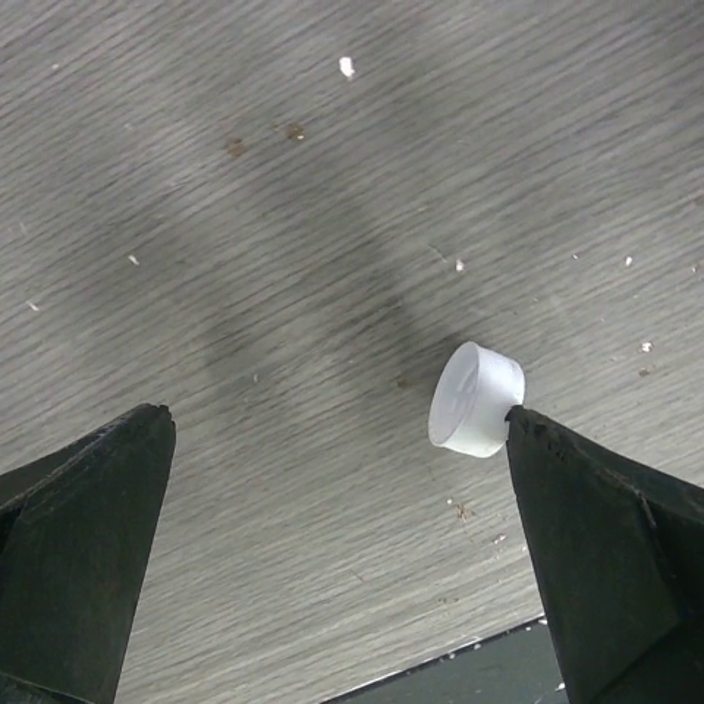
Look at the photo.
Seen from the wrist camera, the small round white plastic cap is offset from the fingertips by 4 cm to the right.
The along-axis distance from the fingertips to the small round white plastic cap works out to 1 cm.
